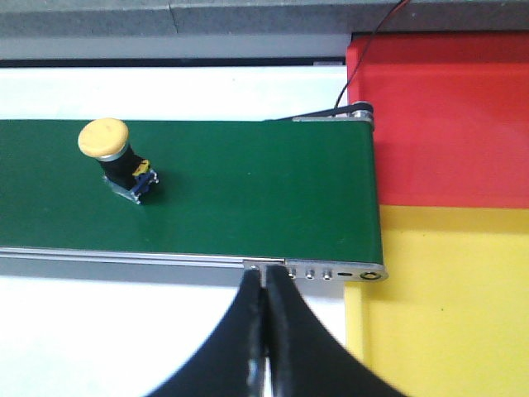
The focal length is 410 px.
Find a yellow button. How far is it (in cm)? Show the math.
Location: (103, 136)
Opposite edges: (78, 137), (127, 137)
Size in pixels = 127 - 78 = 49 px
Real size ≈ 3.6 cm
Distance from the camera = focal length · real size / size in pixels = 410 · 3.6 / 49 = 30.1 cm
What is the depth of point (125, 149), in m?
0.319
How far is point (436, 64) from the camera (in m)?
0.523
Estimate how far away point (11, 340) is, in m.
0.378
